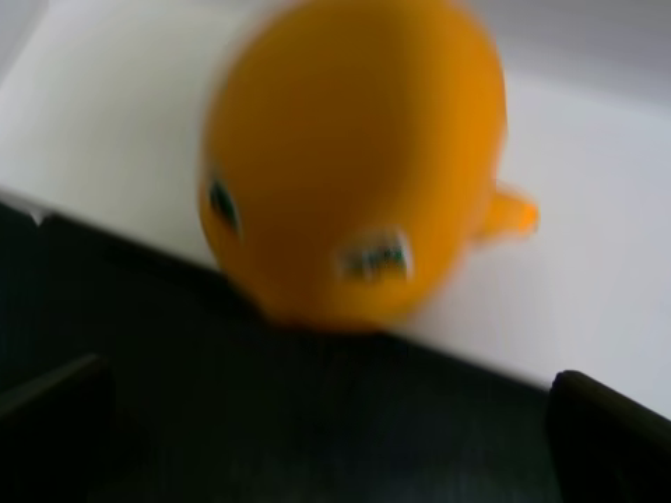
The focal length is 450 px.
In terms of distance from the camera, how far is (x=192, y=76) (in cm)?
22.8

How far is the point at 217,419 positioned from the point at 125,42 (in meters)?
0.220

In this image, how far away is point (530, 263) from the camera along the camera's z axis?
0.630ft

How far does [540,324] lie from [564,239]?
0.038 m

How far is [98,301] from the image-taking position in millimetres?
293

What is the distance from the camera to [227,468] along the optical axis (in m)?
0.257

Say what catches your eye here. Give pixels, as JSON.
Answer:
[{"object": "orange rounded toy", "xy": [351, 159]}]

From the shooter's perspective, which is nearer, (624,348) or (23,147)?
(624,348)

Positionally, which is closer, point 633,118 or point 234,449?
point 633,118

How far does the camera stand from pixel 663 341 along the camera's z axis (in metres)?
0.181

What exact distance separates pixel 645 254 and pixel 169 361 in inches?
10.04

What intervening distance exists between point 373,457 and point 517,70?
0.216 m

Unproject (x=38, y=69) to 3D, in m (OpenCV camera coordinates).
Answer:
(-0.162, -0.100, 0.236)

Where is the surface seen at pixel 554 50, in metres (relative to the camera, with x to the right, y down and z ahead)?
(0.104, -0.096, 0.221)

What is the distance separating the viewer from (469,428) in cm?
26.1

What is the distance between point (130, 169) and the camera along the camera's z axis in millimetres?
214

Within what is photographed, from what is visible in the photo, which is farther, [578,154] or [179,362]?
[179,362]

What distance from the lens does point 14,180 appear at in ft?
0.712
